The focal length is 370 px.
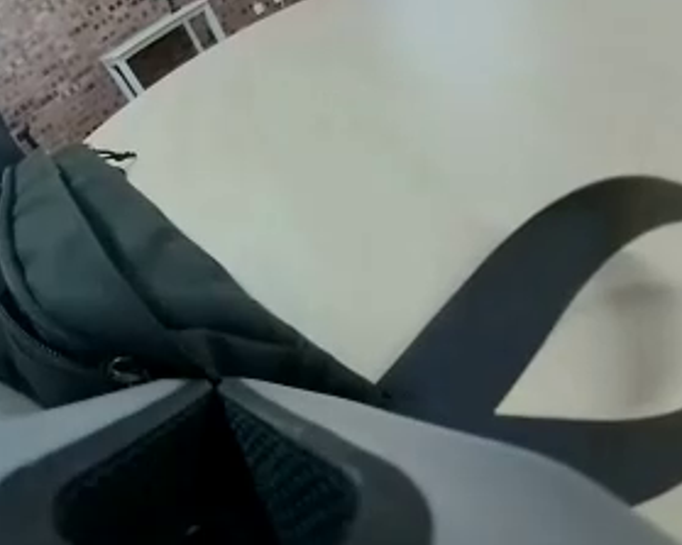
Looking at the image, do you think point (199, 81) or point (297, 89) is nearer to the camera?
point (297, 89)

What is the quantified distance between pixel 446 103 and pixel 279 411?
0.264 metres

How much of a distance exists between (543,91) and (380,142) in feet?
0.415

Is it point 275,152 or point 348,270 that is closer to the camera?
point 348,270

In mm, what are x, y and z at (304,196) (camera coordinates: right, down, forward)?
(-24, -52, 253)

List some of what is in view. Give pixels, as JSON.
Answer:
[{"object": "strap joins", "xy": [392, 387]}]

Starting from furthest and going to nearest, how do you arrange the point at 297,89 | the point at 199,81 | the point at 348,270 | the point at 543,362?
the point at 199,81
the point at 297,89
the point at 348,270
the point at 543,362

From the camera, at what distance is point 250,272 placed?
0.221 metres

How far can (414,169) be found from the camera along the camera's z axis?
238 mm

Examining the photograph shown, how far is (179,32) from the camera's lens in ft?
7.855

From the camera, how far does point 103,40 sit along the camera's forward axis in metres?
2.001

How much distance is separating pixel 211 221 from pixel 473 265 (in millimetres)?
182

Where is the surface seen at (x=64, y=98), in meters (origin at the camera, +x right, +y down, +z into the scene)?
(-2.005, -1.262, 2.007)

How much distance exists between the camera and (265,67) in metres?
0.462

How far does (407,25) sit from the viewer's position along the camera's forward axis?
0.400 metres

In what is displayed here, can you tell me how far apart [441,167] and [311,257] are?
99mm

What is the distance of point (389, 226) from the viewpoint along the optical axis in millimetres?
214

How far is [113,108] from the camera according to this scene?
2.314 m
